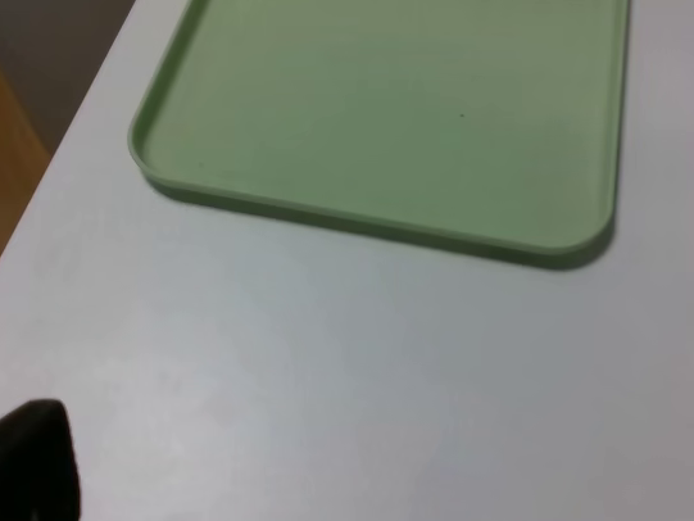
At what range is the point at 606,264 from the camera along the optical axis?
394 millimetres

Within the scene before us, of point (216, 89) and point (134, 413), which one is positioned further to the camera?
point (216, 89)

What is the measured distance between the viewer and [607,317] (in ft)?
1.246

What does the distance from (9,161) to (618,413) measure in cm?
124.7

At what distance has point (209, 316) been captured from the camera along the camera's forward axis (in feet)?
1.265

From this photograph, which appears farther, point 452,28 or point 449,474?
point 452,28

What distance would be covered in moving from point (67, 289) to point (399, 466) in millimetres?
187

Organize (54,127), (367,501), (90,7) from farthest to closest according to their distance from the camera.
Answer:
(54,127)
(90,7)
(367,501)

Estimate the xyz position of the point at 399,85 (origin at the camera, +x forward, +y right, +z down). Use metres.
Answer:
(0.456, 0.031, -0.103)

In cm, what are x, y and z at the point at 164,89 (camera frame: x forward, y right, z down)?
(45.7, -10.6, -10.0)

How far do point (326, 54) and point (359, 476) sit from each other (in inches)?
9.94

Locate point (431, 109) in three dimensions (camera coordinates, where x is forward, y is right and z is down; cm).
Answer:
(44.6, 4.9, -8.7)

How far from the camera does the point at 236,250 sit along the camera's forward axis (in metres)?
0.404

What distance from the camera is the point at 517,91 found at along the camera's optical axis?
0.452 metres

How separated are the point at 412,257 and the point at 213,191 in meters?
0.111

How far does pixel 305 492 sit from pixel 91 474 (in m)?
0.095

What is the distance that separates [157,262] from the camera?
1.319 feet

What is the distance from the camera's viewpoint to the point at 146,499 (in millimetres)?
342

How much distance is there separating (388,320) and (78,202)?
0.179m

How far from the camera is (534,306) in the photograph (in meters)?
0.384

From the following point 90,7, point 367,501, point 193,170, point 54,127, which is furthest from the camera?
point 54,127

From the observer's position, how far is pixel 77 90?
110.8 cm
